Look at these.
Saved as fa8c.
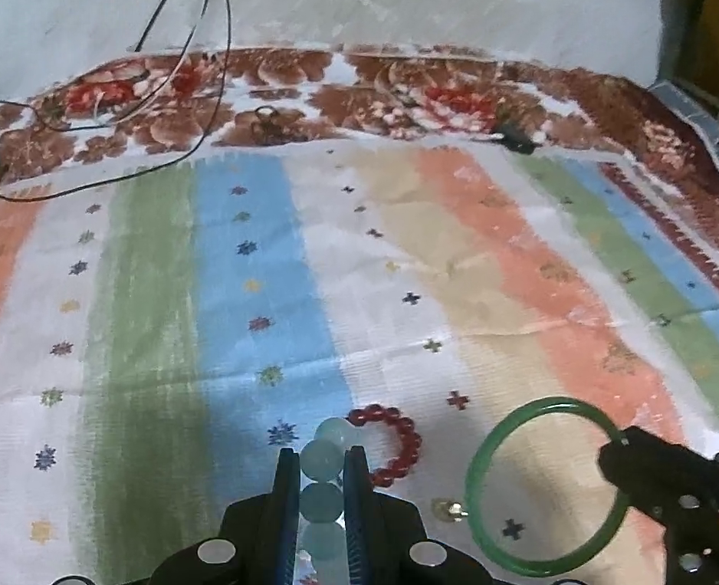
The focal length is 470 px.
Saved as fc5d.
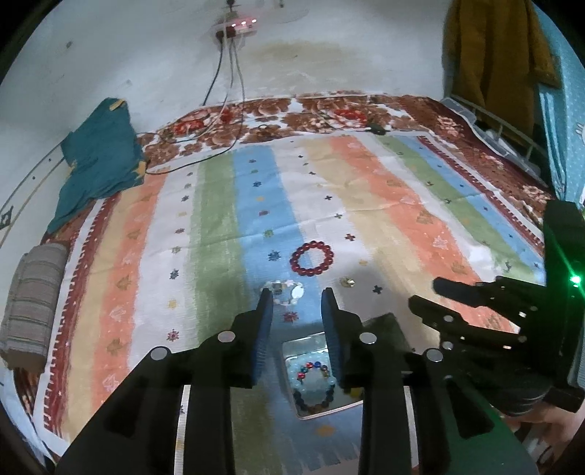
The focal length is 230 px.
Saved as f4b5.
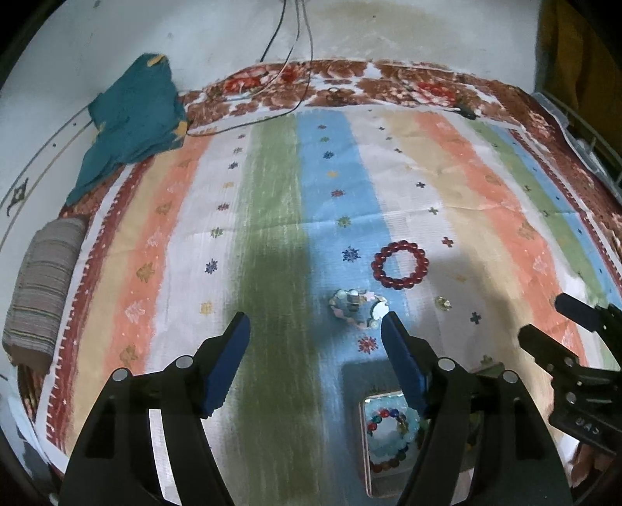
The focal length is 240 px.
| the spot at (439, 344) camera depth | 23.3 cm |
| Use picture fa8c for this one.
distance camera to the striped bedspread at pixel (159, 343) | 38.6 cm |
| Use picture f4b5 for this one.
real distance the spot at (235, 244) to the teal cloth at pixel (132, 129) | 60.2 cm |
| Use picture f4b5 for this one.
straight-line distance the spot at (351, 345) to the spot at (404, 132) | 48.6 cm |
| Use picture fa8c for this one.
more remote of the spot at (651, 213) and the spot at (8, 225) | The spot at (651, 213) |
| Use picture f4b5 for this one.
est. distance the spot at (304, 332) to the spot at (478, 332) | 21.1 cm |
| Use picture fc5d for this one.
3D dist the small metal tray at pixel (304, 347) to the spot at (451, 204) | 51.2 cm |
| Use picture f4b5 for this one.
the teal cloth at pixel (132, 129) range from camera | 48.9 cm |
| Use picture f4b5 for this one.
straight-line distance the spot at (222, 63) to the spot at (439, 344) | 104.3 cm |
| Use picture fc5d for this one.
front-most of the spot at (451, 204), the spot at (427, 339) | The spot at (427, 339) |
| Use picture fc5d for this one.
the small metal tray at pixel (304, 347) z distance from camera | 25.3 cm |
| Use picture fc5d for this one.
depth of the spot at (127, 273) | 36.2 cm |
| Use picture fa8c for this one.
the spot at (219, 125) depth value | 71.8 cm |
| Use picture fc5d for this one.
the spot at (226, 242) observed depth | 41.8 cm |
